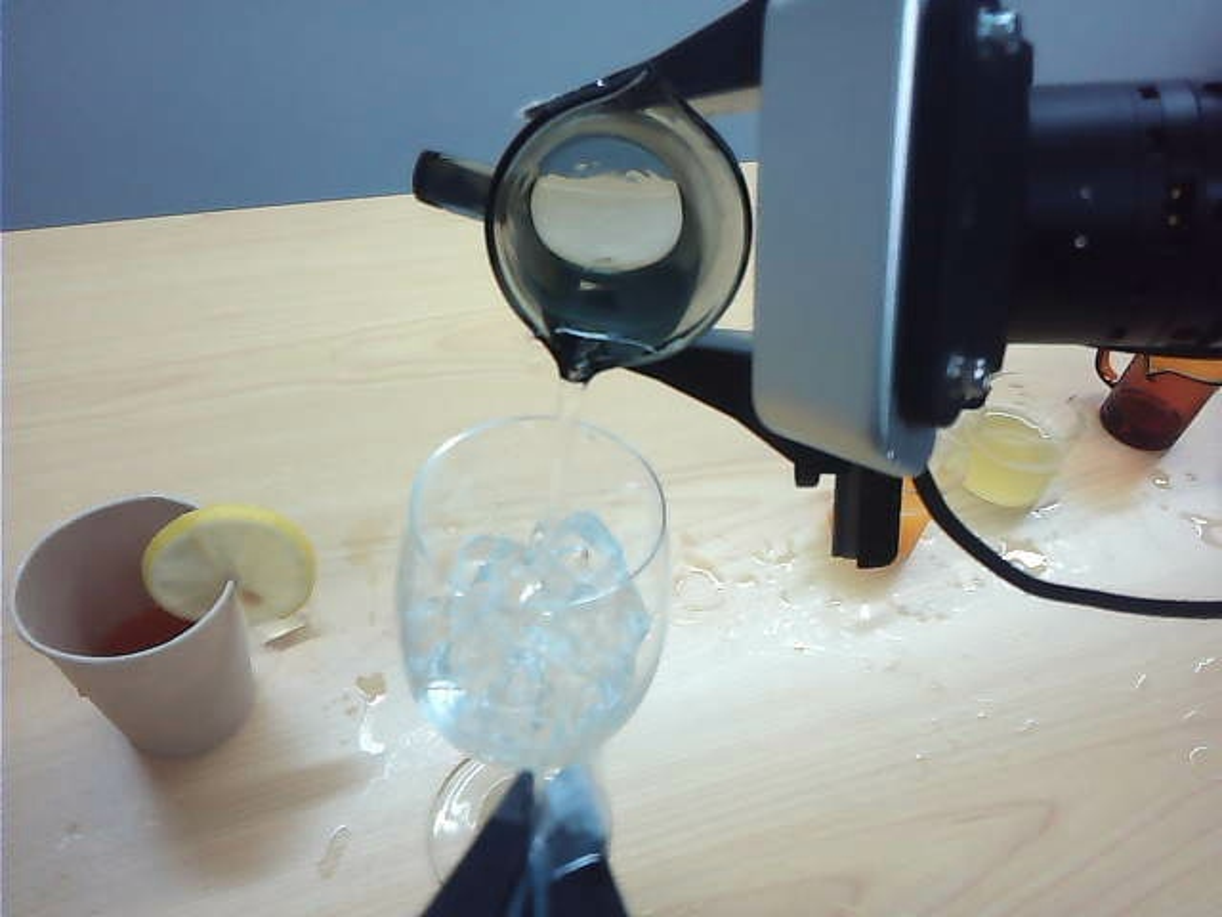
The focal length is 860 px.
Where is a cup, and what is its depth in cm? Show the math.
Pixel: (176, 692)
Endpoints: (79, 517), (199, 751)
Span in pixels = sqrt((199 - 79)^2 + (751 - 517)^2) = 263 px
Real span: about 10.7 cm
Distance from the camera = focal length * real span / span in pixels = 860 * 10.7 / 263 = 35.0 cm
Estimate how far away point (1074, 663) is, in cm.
44.4
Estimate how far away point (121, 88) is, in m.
0.651
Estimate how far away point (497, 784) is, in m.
0.368
